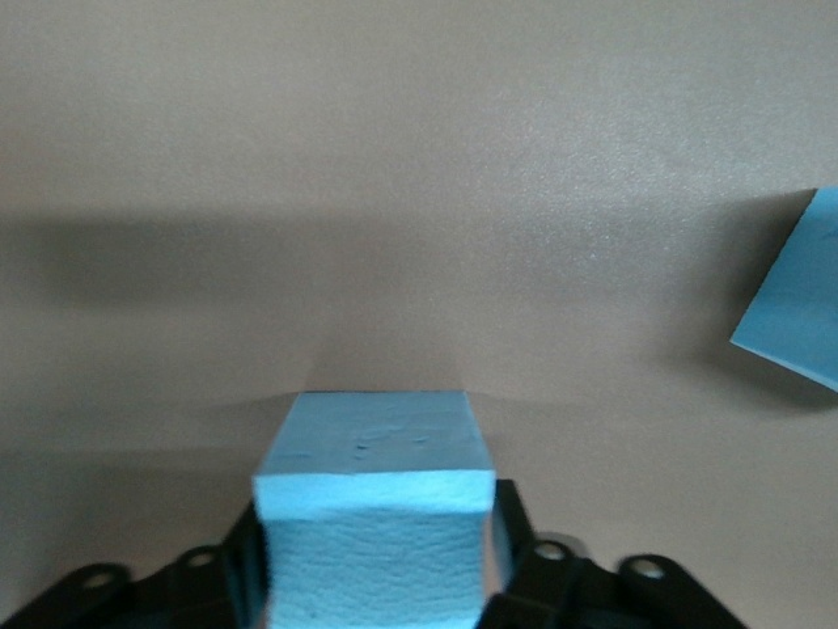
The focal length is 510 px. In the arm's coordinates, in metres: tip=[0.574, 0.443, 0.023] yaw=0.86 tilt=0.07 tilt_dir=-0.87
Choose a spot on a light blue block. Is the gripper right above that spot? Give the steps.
Light blue block: pixel (373, 484)
Spot straight below the gripper: (388, 501)
Error right in the image ≈ -0.001 m
Error up in the image ≈ 0.026 m
Image right, in the arm's axes = (cos(yaw), sin(yaw)) = (cos(0.86), sin(0.86)) = (0.652, 0.758)
Image up, in the arm's axes = (-sin(yaw), cos(yaw)) = (-0.758, 0.652)
Move = error right × image right + error up × image up = -0.001 × (0.652, 0.758) + 0.026 × (-0.758, 0.652) = (-0.020, 0.016) m
New position = tip + move = (0.574, 0.443) + (-0.020, 0.016) = (0.554, 0.459) m
Distance to move = √((-0.020)² + 0.016²) = 0.026 m
Lined up (within 0.02 m)? 0.026 ≥ 0.02, so no
